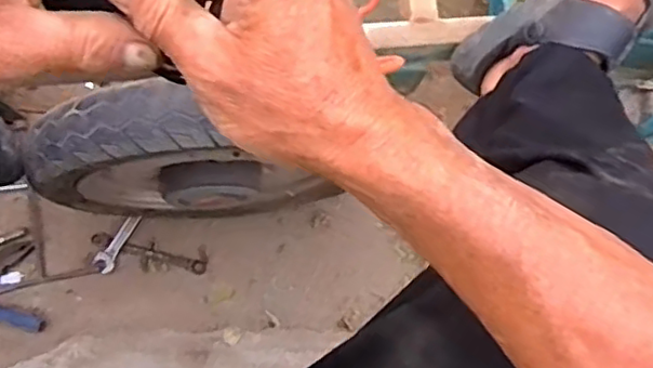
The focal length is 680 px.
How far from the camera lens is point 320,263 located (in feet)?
3.364

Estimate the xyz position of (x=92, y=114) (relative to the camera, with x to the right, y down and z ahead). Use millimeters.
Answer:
(-228, -68, 649)

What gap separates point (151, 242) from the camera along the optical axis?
102.4cm

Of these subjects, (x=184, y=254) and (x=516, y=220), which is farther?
(x=184, y=254)

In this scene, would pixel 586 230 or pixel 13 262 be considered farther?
pixel 13 262

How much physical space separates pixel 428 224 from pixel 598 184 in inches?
4.78

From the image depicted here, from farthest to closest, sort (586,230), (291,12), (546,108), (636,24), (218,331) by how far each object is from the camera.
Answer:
(218,331)
(636,24)
(546,108)
(586,230)
(291,12)

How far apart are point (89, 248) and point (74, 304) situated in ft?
0.286

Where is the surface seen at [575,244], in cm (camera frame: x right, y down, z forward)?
(9.4, 2.3, 26.5)

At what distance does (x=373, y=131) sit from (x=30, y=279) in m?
0.892

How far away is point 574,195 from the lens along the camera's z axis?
0.340 metres

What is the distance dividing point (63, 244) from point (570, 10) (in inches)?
30.17

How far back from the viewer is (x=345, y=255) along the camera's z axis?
102.2cm

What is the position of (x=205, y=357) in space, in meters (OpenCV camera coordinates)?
(-0.174, 0.251, 0.966)

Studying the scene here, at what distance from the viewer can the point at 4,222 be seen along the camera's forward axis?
39.88 inches

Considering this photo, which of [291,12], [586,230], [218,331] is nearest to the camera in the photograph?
[291,12]

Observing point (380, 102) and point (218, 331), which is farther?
point (218, 331)

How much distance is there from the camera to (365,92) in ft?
0.873

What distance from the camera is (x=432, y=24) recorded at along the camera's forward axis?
764 mm

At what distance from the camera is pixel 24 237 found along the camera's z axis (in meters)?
1.010

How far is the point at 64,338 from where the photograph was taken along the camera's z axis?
0.979 metres

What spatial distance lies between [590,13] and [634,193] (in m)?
0.395

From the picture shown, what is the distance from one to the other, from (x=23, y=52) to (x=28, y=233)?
2.748 ft
